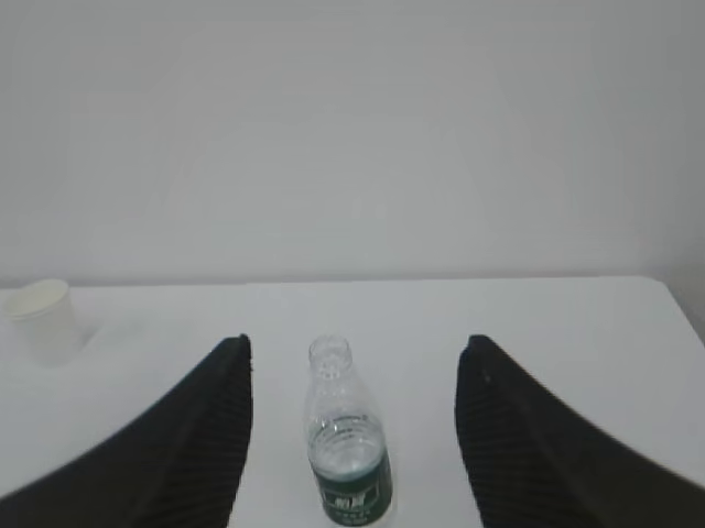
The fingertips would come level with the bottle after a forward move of 182 millimetres.
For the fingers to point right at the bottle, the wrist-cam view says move down.
